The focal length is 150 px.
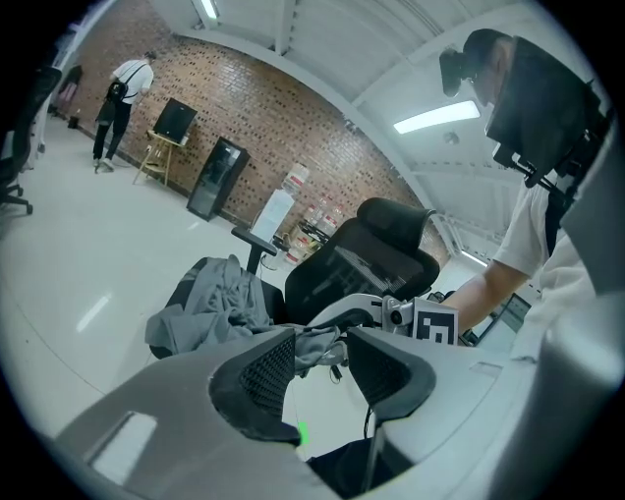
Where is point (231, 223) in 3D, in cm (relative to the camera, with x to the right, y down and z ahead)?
(-130.0, -42.8, 220.4)

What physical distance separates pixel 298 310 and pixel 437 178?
3329 millimetres

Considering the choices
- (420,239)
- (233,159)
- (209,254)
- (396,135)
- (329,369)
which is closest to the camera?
(420,239)

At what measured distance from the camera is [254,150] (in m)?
1.865

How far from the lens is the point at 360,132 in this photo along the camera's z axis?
1.987 metres

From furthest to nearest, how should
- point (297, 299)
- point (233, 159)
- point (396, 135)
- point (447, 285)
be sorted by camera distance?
point (447, 285)
point (396, 135)
point (233, 159)
point (297, 299)

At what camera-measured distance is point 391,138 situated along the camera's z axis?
82.22 inches

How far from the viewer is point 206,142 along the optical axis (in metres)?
1.645

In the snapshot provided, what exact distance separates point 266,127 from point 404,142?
231.4 cm

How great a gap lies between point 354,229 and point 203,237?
168.0 centimetres

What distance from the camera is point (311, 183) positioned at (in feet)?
7.358

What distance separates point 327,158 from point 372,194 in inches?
41.41

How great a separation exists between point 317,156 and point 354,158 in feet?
2.023

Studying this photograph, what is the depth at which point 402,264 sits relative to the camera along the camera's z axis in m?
0.408

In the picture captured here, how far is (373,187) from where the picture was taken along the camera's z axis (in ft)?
8.074

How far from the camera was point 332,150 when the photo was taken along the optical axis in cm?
207.1

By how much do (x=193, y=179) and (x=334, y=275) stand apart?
259.2 centimetres

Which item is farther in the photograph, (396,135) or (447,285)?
(447,285)

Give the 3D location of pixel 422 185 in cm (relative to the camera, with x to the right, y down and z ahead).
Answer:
(232.4, -139.4, 258.8)

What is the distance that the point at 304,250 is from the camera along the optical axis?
210.4cm

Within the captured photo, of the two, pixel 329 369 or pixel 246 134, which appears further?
pixel 246 134

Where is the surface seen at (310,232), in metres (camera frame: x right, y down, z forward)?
(-0.035, -0.255, 2.126)
